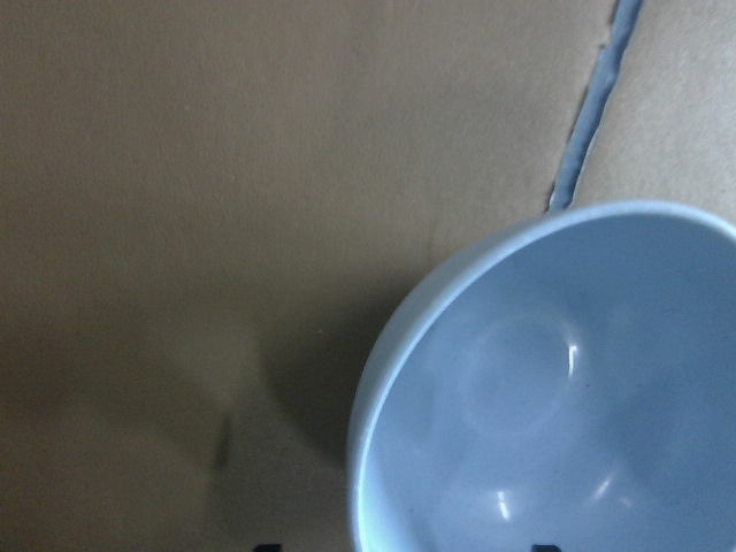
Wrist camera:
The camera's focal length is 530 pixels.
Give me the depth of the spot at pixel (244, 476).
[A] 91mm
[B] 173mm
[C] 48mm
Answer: [B] 173mm
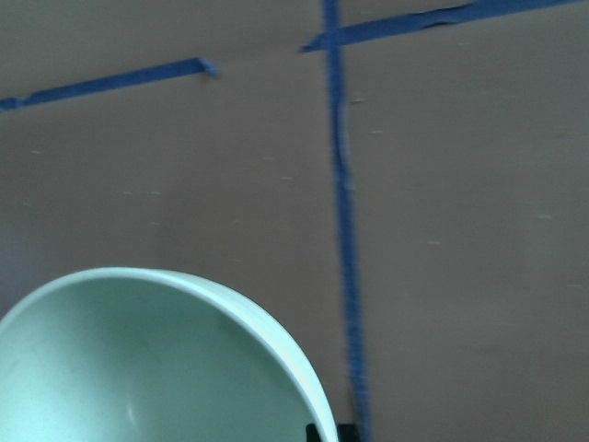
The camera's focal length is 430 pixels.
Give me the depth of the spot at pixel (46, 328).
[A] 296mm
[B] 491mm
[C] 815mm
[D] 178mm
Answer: [D] 178mm
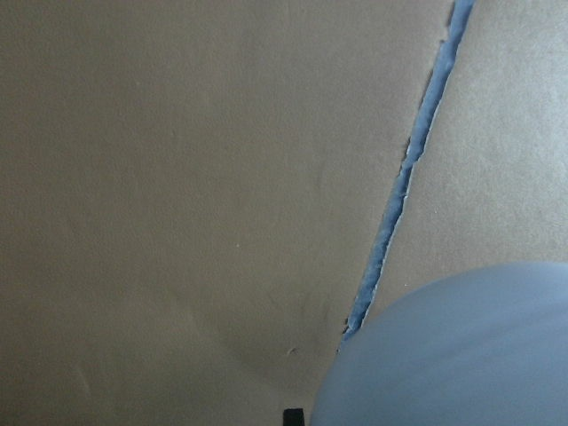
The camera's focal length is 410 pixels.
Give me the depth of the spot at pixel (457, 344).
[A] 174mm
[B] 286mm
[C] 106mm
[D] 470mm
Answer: [A] 174mm
